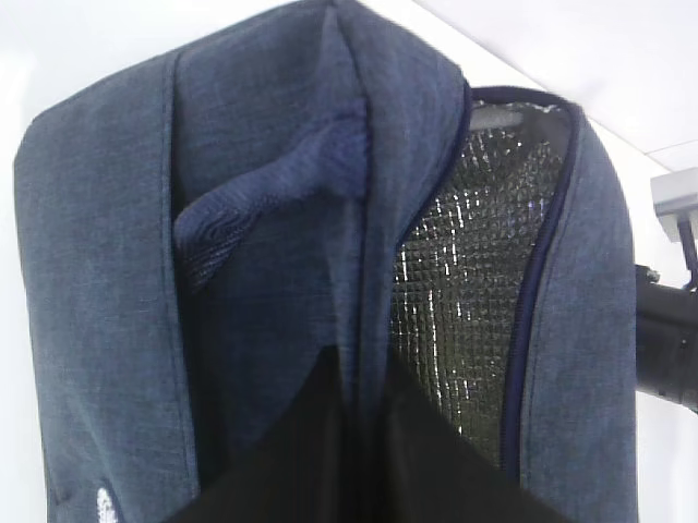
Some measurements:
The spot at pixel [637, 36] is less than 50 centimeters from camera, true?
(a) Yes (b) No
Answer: a
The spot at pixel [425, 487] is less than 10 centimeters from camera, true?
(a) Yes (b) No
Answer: a
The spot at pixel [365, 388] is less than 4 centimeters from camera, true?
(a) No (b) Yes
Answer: a
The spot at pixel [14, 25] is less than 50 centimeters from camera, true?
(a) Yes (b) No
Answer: a
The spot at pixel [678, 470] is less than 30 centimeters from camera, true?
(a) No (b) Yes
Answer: a
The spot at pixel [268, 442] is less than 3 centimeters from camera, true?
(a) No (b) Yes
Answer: a
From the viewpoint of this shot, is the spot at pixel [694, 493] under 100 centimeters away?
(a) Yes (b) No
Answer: a
